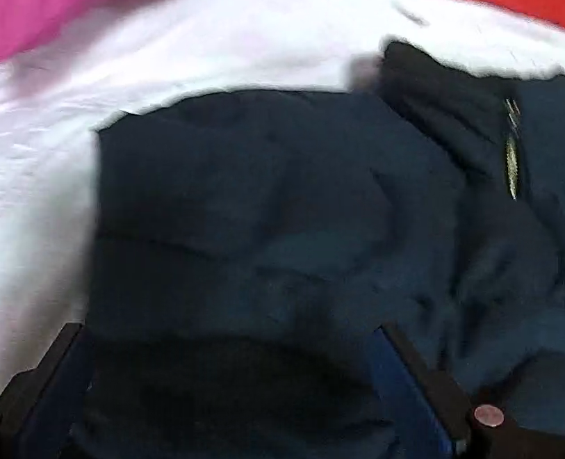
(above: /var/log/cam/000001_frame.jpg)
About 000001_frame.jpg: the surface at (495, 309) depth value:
0.184m
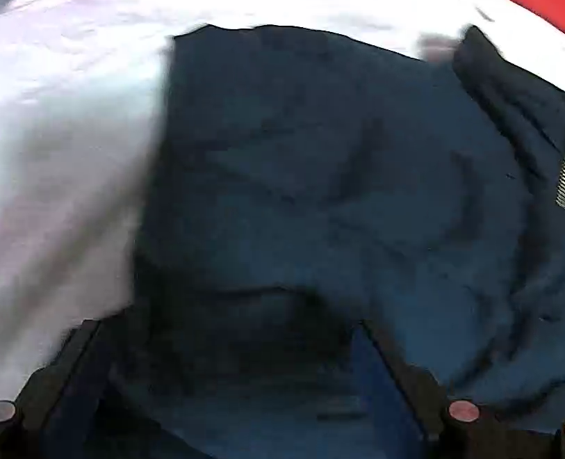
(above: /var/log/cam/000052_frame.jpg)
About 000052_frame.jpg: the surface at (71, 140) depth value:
0.203m
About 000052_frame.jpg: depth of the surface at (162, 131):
0.186m
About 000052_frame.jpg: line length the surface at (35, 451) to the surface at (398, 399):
0.074m
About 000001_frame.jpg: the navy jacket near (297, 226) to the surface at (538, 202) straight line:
0.150m
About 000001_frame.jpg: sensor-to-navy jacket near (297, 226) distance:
0.194m
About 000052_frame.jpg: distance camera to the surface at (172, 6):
0.285m
